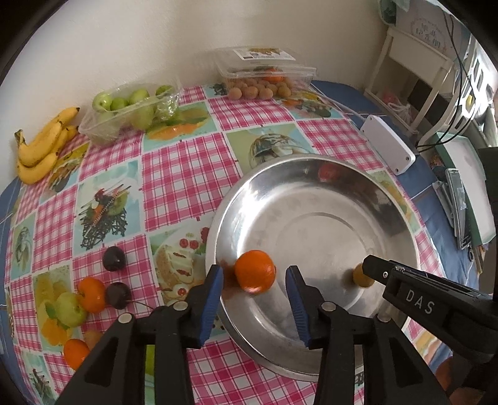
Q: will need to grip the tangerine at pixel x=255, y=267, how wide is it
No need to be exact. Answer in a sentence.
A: I'd put it at 3 centimetres.
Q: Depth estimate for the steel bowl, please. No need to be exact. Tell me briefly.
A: Approximately 21 centimetres.
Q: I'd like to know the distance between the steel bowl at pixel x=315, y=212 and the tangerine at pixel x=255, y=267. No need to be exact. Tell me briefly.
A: Just about 10 centimetres.
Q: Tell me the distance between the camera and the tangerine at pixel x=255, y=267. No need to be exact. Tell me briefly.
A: Somewhere near 15 centimetres.
